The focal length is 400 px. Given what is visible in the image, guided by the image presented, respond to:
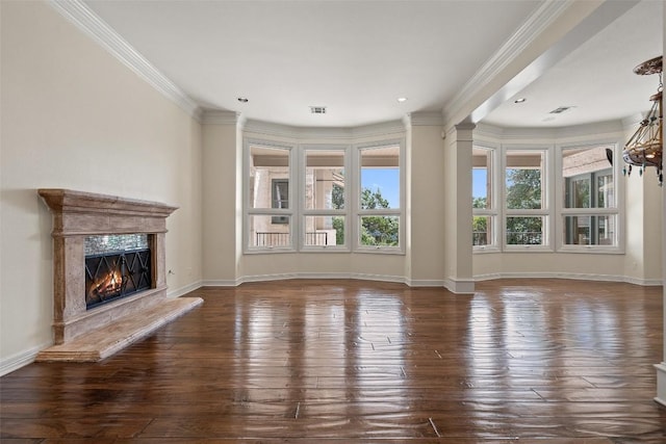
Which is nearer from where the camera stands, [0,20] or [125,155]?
[0,20]

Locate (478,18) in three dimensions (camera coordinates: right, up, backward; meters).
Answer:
(1.27, 1.79, -3.54)

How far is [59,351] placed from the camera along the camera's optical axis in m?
2.98

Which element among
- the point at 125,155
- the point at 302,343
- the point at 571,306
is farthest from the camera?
the point at 571,306

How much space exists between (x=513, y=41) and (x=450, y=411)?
341 cm

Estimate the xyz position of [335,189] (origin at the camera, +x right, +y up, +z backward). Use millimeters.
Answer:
(50, 622, -7766)

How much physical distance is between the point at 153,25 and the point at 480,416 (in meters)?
4.02

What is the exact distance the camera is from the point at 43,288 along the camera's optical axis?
9.94 ft

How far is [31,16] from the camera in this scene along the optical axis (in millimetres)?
2922

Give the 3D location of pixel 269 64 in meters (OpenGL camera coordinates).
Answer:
(-0.72, 1.77, -4.54)

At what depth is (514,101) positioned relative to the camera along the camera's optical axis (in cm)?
605

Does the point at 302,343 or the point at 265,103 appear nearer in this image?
the point at 302,343

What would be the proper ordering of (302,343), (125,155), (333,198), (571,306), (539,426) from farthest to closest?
1. (333,198)
2. (571,306)
3. (125,155)
4. (302,343)
5. (539,426)

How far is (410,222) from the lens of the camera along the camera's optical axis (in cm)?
669

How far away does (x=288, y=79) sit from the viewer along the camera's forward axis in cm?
501

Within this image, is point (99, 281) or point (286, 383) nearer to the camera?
point (286, 383)

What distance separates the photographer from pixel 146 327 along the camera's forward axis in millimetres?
3736

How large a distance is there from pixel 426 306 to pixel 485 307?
73cm

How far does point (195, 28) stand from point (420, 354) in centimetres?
347

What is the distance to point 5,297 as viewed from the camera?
2.69 meters

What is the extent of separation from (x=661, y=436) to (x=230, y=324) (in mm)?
3367

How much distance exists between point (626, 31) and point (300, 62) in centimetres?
322

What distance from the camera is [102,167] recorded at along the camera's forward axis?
384cm
